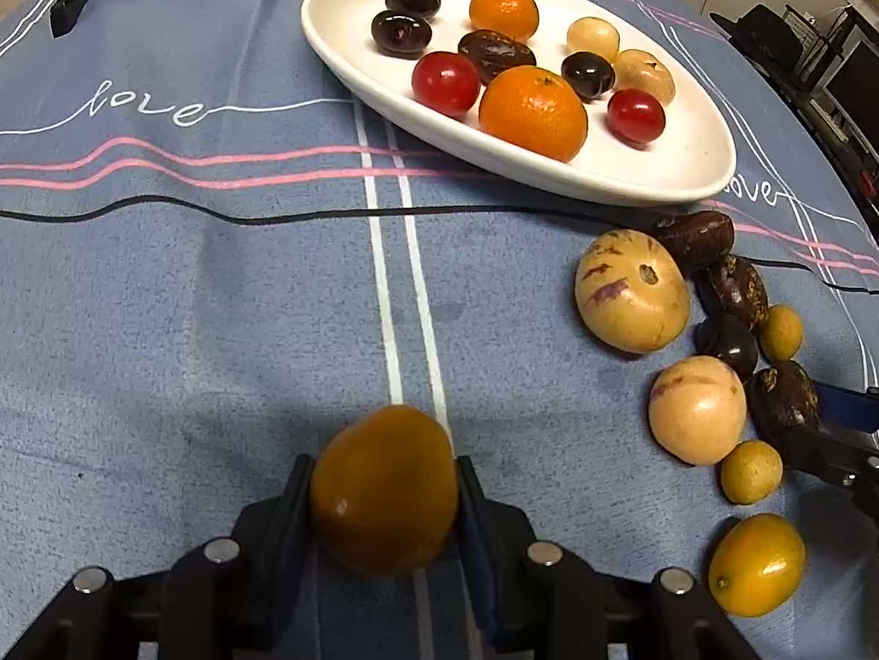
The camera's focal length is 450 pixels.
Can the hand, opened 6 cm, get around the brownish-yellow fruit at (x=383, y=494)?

Yes.

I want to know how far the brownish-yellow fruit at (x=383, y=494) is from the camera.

About 9.2 cm.

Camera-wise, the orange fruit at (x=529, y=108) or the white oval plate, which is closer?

The orange fruit.

